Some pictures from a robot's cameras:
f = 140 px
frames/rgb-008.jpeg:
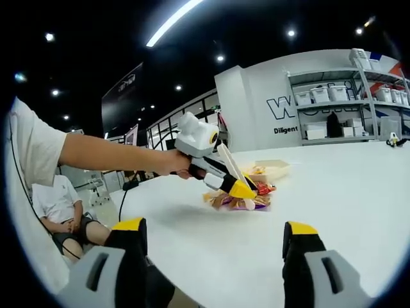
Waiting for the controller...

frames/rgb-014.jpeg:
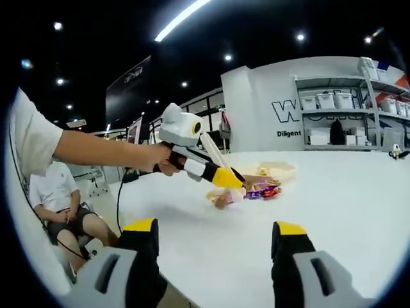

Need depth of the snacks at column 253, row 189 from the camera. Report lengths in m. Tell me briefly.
Somewhere near 0.30 meters.
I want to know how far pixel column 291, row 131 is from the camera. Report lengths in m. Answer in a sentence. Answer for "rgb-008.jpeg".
That's 2.31 meters.
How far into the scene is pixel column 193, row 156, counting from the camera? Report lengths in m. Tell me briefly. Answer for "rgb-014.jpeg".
Estimated at 0.22 meters.
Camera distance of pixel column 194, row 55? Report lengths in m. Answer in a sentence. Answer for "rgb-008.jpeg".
I'd say 2.20 meters.
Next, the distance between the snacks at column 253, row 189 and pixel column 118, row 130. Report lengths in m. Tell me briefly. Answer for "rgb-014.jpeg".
~6.59 meters
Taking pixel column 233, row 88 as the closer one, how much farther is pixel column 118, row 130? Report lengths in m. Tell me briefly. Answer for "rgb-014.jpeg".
by 2.33 meters
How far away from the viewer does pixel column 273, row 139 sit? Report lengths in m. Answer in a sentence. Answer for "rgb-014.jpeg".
It's roughly 2.59 meters from the lens.
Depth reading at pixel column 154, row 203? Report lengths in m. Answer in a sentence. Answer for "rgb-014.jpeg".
I'd estimate 0.32 meters.
